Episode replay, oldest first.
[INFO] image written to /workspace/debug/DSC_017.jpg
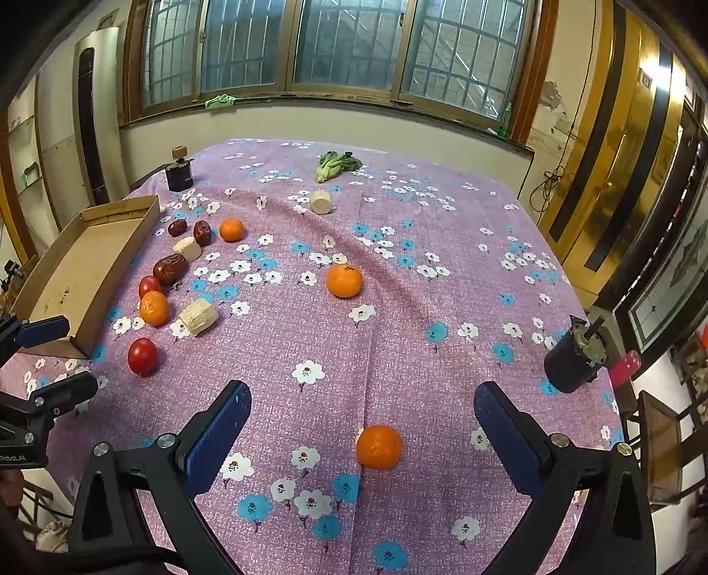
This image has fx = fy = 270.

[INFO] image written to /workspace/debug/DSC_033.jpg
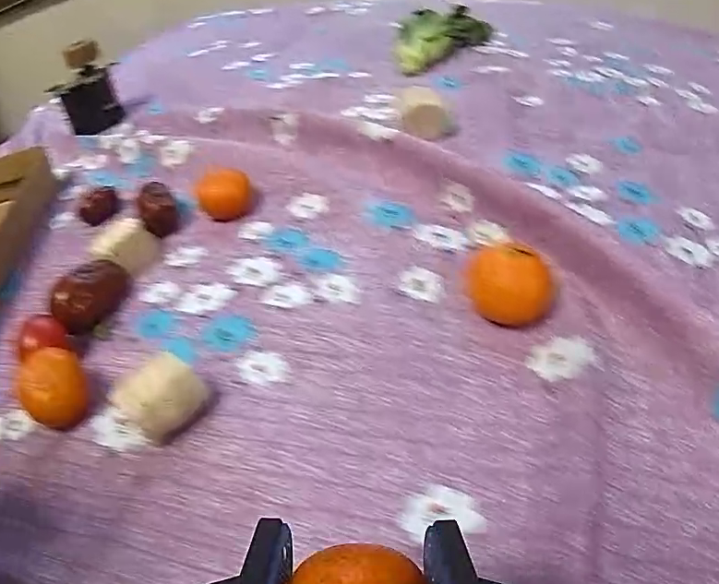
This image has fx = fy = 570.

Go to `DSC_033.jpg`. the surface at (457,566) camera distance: 9.4 centimeters
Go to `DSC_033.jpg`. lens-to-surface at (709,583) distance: 13.8 centimeters
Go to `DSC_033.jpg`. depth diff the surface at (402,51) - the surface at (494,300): 25.7 centimeters
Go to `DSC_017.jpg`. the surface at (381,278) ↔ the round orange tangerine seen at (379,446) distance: 17.6 centimeters
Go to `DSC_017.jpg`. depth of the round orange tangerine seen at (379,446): 15.7 centimeters
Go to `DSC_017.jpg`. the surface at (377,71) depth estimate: 108.5 centimeters
